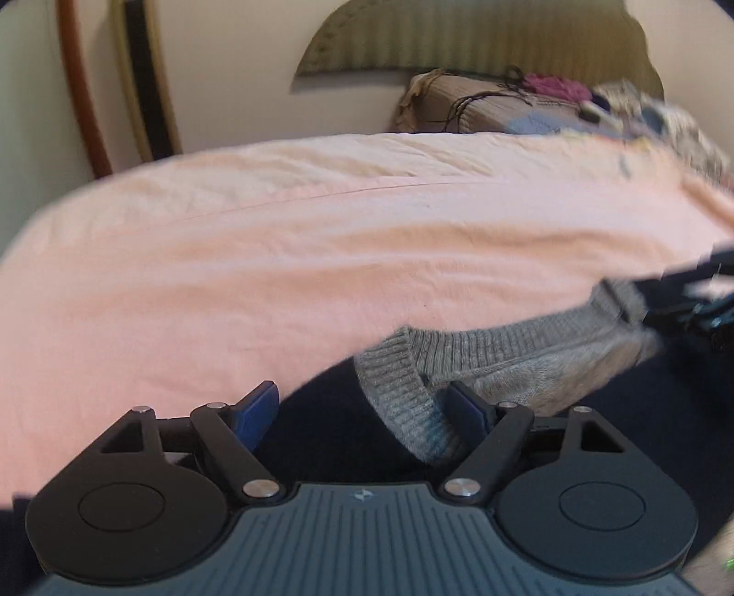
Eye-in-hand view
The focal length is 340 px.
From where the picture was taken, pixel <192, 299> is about 192 mm away.
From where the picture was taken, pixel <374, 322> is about 182 mm away.
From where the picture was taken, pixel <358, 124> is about 1091 mm away.
